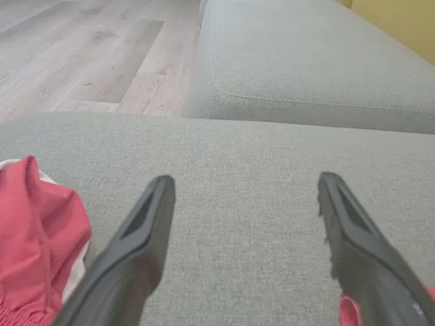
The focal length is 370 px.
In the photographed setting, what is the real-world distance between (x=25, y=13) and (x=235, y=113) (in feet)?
6.91

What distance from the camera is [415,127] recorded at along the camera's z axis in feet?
2.02

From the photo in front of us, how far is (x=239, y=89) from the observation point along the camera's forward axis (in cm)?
62.0

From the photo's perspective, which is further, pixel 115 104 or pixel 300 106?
pixel 115 104

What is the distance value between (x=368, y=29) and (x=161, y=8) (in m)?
1.92

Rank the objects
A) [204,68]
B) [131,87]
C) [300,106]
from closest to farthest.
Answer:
[300,106] < [204,68] < [131,87]

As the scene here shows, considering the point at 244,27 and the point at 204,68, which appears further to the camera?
the point at 244,27

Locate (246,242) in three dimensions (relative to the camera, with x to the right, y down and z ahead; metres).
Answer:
(0.022, 0.057, 0.266)

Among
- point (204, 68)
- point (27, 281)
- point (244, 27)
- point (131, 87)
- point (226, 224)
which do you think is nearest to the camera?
point (27, 281)

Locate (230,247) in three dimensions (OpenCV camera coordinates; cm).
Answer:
(0.9, 6.0, 26.2)

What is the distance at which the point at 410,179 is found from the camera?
34.3cm

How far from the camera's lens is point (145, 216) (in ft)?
0.28

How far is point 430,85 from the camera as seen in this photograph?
0.66 m

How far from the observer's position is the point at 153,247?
0.08 m

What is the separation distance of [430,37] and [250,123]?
743mm

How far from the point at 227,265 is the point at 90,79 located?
4.458 feet

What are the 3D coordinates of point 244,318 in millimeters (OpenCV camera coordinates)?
(16, 92, 218)

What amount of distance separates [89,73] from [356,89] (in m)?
1.18

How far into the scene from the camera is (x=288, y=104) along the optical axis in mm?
605

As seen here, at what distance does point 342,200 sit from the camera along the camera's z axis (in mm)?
90

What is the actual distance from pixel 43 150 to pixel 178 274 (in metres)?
0.21

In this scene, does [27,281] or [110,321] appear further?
[27,281]

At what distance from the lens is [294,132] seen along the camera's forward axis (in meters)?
0.43
